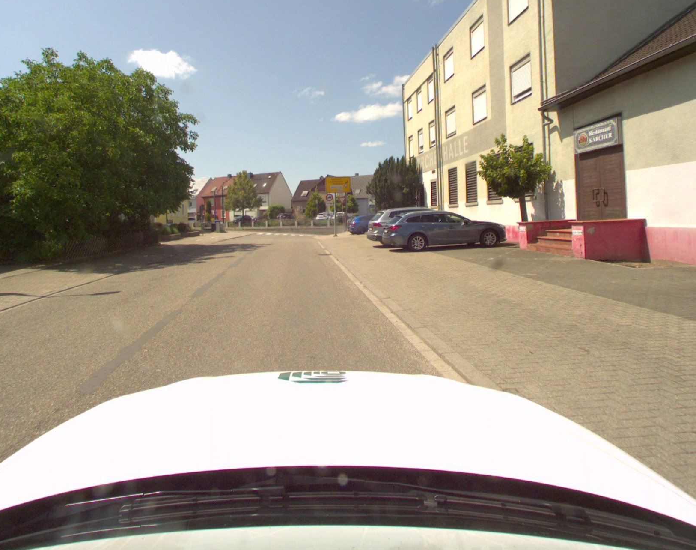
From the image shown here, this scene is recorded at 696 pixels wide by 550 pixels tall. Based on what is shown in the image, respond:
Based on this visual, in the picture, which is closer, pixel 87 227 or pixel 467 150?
pixel 87 227

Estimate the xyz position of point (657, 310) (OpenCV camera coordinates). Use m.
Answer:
(4.23, 0.43, 6.34)

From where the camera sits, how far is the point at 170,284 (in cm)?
969

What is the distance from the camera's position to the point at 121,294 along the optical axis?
850 cm

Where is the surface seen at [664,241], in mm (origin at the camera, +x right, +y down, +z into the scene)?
(7707, -885, 11057)

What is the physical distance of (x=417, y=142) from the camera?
1163 inches

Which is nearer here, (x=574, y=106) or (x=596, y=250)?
(x=596, y=250)

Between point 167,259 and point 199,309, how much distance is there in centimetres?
1150

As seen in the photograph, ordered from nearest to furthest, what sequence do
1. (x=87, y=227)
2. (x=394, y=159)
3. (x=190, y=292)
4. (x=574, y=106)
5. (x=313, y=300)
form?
(x=313, y=300) < (x=190, y=292) < (x=574, y=106) < (x=87, y=227) < (x=394, y=159)

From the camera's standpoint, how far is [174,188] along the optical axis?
20.8 m

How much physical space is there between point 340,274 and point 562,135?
936 centimetres

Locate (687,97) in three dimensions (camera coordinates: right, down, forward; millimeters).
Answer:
(7771, -4090, 9938)

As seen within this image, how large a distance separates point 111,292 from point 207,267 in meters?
3.93

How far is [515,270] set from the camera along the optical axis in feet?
34.2

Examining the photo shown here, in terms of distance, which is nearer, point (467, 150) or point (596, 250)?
point (596, 250)

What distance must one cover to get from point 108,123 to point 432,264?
14.7m

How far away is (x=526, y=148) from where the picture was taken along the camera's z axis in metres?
16.7

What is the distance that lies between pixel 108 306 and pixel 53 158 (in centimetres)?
897

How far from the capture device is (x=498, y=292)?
7831 millimetres

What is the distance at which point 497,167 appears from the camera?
15007mm

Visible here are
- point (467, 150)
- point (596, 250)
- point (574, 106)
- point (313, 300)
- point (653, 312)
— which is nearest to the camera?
point (653, 312)

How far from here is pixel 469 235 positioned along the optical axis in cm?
1600

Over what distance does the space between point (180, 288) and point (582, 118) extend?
12929 millimetres
